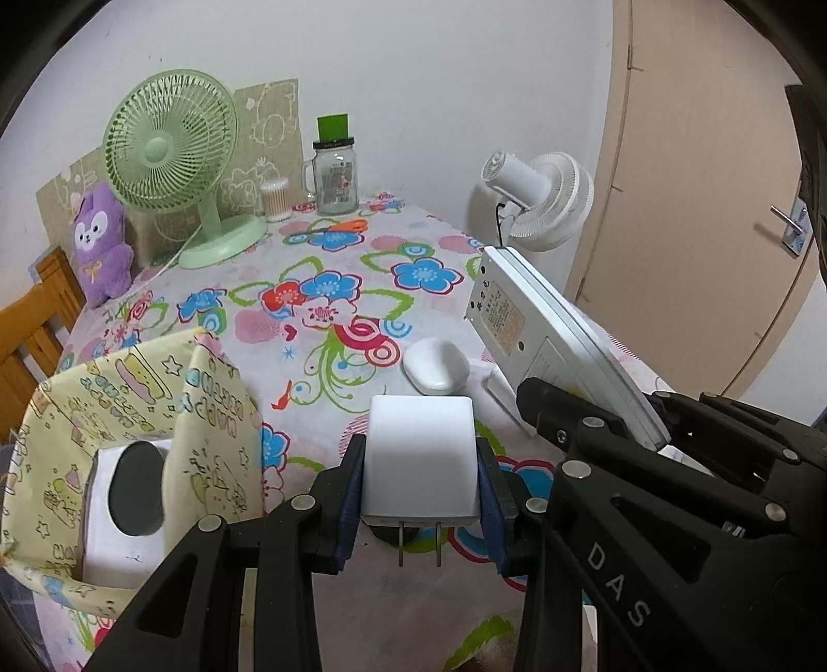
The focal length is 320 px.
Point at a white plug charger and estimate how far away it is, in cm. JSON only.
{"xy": [418, 460], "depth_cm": 10.1}
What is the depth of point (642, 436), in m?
0.08
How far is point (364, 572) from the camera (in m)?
0.15
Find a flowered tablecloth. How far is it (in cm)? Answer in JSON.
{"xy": [331, 279], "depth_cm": 35.8}
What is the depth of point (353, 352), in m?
0.27
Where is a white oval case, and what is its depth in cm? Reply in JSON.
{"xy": [437, 363], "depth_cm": 24.4}
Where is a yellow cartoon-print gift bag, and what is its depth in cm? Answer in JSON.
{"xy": [155, 413], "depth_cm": 16.7}
